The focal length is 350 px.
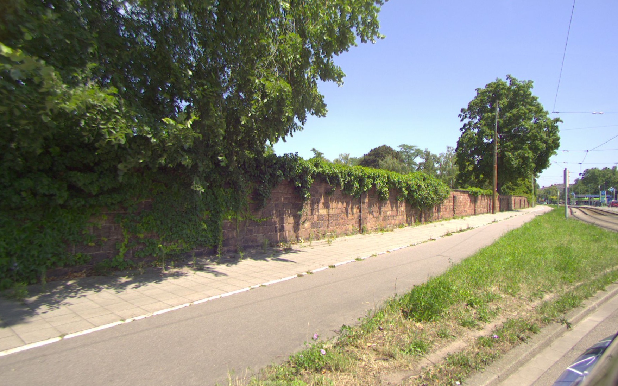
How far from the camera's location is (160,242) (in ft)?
21.9

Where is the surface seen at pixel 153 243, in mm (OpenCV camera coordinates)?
(-2974, 925, 6566)

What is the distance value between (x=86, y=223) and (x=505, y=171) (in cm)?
4530

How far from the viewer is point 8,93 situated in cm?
347

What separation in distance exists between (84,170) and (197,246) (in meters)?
2.68

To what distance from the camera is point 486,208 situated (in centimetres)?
3337

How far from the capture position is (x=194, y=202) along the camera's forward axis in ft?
23.0

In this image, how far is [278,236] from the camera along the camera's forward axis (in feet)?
31.4

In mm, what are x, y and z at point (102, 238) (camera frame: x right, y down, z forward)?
(-3529, 747, 5840)

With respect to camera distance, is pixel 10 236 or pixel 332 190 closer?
pixel 10 236

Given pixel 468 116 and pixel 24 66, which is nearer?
pixel 24 66

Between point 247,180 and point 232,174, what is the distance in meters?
1.18

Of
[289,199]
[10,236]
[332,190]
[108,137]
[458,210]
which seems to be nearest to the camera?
[108,137]

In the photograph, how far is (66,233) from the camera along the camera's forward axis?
17.6 feet

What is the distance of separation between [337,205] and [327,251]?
3.34 m

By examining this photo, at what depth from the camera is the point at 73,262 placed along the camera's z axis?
17.7 feet

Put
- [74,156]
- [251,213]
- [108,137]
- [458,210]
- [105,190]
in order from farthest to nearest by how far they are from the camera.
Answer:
[458,210] > [251,213] > [105,190] > [74,156] > [108,137]

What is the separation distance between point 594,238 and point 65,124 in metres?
15.2

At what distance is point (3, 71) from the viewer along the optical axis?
275cm

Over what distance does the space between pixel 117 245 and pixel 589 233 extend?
1610 cm

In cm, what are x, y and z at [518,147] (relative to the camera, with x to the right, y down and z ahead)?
(2442, -512, 4165)

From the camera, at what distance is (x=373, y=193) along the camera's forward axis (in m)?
14.3

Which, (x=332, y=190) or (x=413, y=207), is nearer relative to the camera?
(x=332, y=190)
